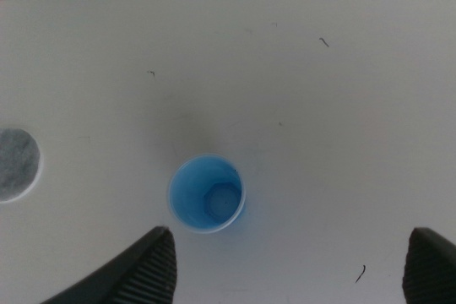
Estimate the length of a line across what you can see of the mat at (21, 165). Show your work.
Actual span ~ 7.9 cm
Endpoints: (21, 129), (21, 197)
Apparent span = 197 - 129 = 68 px
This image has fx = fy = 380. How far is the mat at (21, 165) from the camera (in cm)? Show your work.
Distance = focal length * actual span / apparent span = 380 * 7.9 / 68 = 44.1 cm
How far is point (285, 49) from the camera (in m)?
0.469
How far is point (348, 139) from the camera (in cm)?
42.9
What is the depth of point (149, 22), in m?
0.493
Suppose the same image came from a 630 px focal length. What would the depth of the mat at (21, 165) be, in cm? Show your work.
Distance = focal length * actual span / apparent span = 630 * 7.9 / 68 = 73.2 cm
